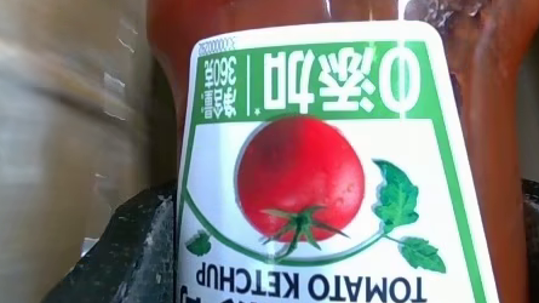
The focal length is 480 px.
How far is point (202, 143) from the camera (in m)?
0.07
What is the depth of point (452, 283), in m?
0.06
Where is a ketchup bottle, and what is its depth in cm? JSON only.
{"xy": [345, 11], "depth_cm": 6.3}
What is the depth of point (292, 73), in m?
0.06
